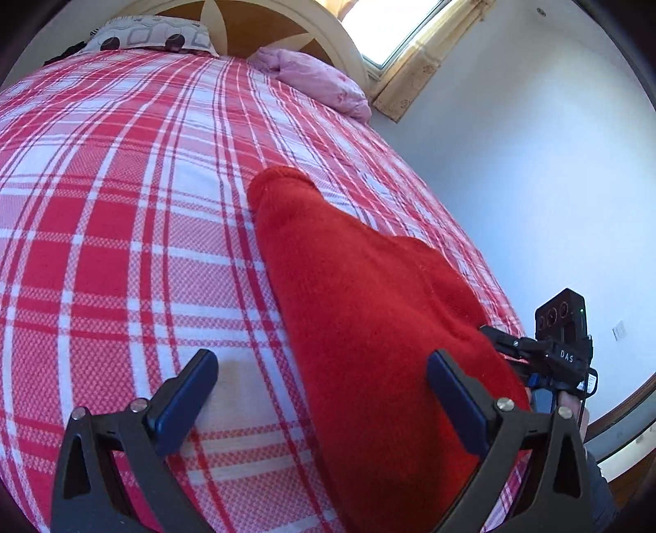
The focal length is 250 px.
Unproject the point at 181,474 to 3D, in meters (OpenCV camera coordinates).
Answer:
(-0.056, 0.079, 0.066)

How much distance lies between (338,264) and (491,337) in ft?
0.818

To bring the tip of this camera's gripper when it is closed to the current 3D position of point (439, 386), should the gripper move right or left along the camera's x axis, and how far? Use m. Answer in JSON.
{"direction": "right", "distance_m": 0.051}

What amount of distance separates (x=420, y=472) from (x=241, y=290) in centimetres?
13.5

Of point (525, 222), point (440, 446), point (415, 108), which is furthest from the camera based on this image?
point (415, 108)

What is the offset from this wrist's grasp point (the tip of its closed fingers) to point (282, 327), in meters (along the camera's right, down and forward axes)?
(-0.022, -0.007, 0.011)

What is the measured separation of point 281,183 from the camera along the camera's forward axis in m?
0.165

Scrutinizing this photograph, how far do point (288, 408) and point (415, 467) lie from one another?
0.068 metres

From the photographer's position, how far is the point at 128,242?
11.1 cm

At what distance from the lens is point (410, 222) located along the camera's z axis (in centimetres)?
37.6

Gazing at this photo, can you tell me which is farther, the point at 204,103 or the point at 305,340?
the point at 204,103

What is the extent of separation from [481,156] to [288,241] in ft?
5.657

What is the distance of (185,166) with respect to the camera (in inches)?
6.86

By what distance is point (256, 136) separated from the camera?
0.292 m

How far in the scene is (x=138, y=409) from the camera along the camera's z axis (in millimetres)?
58

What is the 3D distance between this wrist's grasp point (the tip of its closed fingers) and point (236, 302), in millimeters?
51

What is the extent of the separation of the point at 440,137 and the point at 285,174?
6.059ft

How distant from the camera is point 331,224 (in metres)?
0.147

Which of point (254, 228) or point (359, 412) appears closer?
point (359, 412)

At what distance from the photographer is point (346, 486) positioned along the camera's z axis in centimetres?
8.5

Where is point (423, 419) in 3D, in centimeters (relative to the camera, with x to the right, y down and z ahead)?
(4.6, 6.2, 9.2)

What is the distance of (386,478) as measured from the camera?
7.9 cm

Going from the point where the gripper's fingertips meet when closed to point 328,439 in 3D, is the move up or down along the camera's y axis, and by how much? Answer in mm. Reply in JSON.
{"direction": "down", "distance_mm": 36}

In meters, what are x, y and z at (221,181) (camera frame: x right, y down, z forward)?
(-0.083, -0.083, 0.189)

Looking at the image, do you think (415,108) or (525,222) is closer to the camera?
(525,222)

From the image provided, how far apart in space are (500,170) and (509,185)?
0.120 meters

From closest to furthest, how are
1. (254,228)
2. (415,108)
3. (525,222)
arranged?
(254,228) < (525,222) < (415,108)
